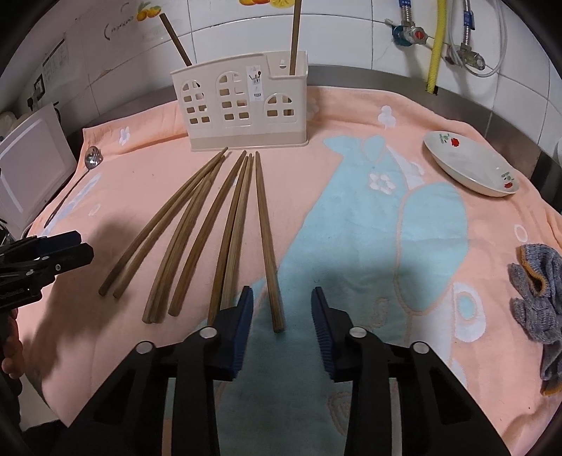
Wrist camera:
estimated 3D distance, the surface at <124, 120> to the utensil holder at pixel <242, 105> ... 34.0 cm.
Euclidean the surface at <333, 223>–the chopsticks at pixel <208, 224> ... 11.3 cm.
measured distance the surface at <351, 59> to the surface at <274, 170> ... 27.3 cm.
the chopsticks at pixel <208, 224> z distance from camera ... 19.3 cm.
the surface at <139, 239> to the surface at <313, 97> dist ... 34.1 cm.
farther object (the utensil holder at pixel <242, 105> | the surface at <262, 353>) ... The utensil holder at pixel <242, 105>.
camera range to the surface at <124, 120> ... 34.6 cm.
